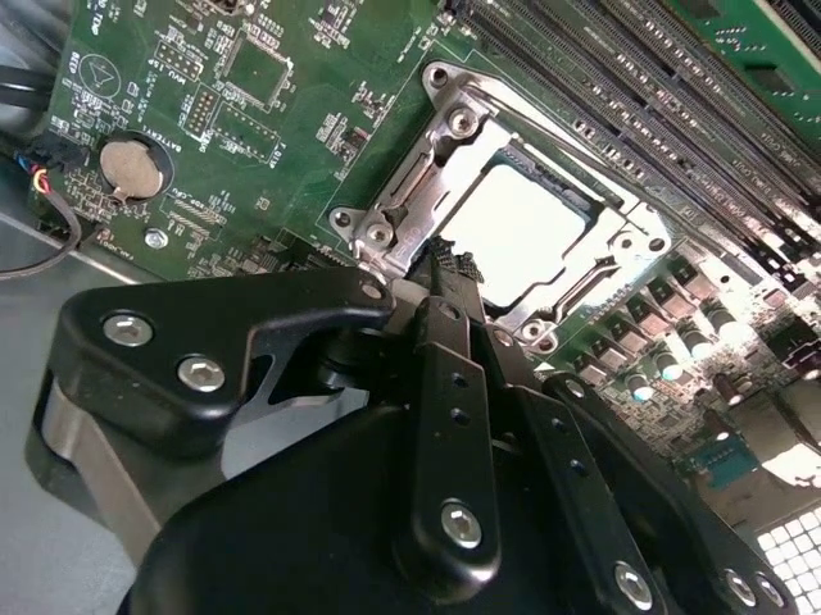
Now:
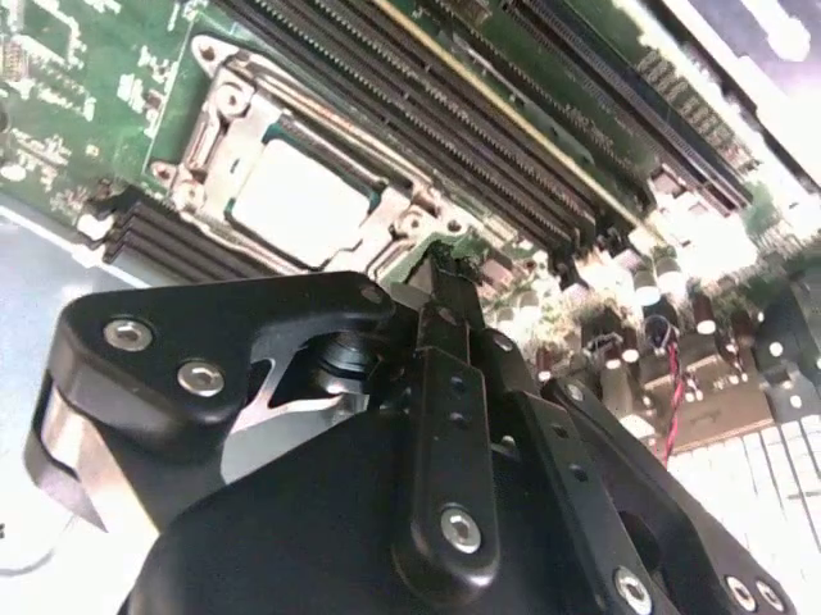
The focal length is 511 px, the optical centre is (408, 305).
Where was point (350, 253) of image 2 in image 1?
[547, 286]
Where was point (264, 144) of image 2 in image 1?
[485, 171]
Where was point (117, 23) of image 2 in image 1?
[340, 59]
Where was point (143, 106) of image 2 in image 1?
[340, 147]
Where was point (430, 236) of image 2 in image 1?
[633, 258]
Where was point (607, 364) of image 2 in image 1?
[805, 377]
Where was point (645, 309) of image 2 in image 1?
out of view
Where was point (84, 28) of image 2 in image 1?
[299, 68]
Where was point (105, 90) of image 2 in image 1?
[302, 132]
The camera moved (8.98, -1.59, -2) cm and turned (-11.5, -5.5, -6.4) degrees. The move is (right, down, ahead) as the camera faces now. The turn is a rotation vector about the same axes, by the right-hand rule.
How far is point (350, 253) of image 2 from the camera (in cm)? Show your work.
Same point in image 1: (547, 286)
Lens distortion: small
Without the rotation = (547, 286) rotated by (11.5, 5.5, 6.4) degrees = (613, 199)
Parallax in x = 613 − 350 = 263 px
Pixels from centre = 613 − 408 = 205 px
Depth = (focal length × move right − pixels from centre × move ahead) ÷ parallax = (511 × 8.98 − 205 × (-2)) ÷ 263 = (4588.78 − (-410)) ÷ 263 = 4998.78 ÷ 263 = 19.0 cm
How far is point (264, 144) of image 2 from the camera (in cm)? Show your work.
Same point in image 1: (485, 171)
Lens distortion: small
Without the rotation = (485, 171) rotated by (11.5, 5.5, 6.4) degrees = (566, 63)
Parallax in x = 566 − 264 = 302 px
Pixels from centre = 566 − 408 = 158 px
Depth = (focal length × move right − pixels from centre × move ahead) ÷ parallax = (511 × 8.98 − 158 × (-2)) ÷ 302 = (4588.78 − (-316)) ÷ 302 = 4904.78 ÷ 302 = 16.2 cm
